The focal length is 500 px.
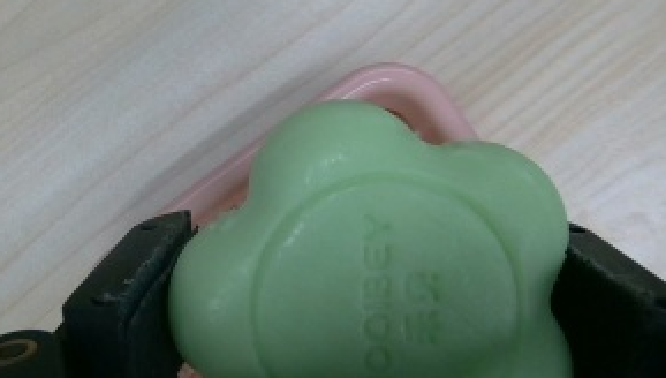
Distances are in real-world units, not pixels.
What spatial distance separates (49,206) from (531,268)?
0.156 meters

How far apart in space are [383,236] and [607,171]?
0.141m

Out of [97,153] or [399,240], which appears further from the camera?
[97,153]

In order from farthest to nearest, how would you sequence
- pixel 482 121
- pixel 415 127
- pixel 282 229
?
pixel 482 121, pixel 415 127, pixel 282 229

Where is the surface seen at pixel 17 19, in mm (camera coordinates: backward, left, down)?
(-167, 107, -57)

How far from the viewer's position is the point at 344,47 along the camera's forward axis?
0.570 ft

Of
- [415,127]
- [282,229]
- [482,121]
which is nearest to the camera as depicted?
[282,229]

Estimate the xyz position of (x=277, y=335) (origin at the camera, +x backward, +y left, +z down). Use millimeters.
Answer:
(-71, 8, 21)

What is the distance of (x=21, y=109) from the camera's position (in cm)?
16.6

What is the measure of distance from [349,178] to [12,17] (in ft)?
0.517

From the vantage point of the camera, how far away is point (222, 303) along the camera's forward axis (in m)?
0.070

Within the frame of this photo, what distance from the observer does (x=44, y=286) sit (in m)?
0.165

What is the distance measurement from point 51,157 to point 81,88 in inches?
1.01

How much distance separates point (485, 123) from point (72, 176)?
0.143m

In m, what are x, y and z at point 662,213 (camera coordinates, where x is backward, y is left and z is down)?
(-0.180, -0.116, 0.009)

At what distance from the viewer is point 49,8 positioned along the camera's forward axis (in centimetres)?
16.7

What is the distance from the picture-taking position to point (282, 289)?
0.070 m

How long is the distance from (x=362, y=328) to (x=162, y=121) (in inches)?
4.88

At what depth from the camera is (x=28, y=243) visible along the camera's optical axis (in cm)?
16.5

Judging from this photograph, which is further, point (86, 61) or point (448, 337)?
point (86, 61)

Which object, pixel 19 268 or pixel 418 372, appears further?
pixel 19 268

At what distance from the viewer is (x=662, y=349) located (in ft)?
0.225

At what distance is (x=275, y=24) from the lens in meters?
0.172
